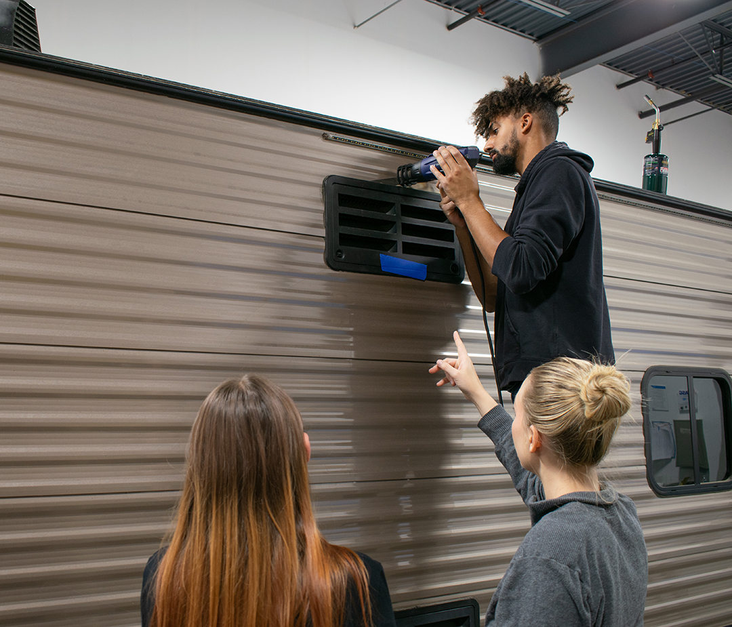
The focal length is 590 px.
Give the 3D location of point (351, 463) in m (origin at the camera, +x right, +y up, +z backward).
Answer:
(-0.05, -0.51, -2.01)

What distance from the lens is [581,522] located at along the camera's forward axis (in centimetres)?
129

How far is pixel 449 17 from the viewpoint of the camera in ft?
15.8

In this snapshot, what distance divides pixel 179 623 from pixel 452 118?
14.5 feet

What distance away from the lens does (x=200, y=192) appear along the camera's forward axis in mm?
1876

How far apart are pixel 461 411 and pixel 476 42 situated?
12.5ft

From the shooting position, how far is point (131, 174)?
1.79 metres

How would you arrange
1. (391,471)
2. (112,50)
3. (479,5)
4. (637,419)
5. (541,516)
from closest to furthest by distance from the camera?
1. (541,516)
2. (391,471)
3. (637,419)
4. (112,50)
5. (479,5)

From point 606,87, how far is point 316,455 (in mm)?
5392

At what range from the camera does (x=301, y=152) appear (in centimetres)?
206

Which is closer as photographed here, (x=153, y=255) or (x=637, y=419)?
(x=153, y=255)

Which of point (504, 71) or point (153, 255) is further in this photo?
point (504, 71)

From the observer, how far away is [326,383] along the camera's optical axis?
2.00 meters

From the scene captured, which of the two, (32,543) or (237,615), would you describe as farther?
(32,543)

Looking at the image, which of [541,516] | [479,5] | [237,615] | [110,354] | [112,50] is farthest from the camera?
[479,5]

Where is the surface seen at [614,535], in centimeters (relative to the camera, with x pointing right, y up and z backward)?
(55, -50, -132)

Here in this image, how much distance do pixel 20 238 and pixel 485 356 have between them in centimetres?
166

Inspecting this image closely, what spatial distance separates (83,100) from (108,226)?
1.25 feet

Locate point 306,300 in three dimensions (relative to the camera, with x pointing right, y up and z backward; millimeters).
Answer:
(-201, 44, -2010)

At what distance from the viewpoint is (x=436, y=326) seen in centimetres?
228

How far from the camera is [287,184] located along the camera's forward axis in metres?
2.03

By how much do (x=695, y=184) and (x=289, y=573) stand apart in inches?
268

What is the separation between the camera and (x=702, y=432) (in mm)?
3162
